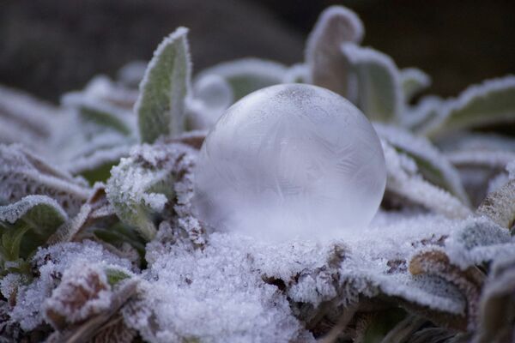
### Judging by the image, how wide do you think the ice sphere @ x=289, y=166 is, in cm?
It measures about 5.2 cm.

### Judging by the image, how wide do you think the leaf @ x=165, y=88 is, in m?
I'd say 0.016 m.

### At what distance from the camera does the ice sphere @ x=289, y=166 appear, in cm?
Approximately 23.1 cm.

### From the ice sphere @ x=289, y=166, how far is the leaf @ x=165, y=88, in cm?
It comes to 6.9 cm.

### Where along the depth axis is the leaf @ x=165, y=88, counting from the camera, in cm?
28.1 cm, roughly.

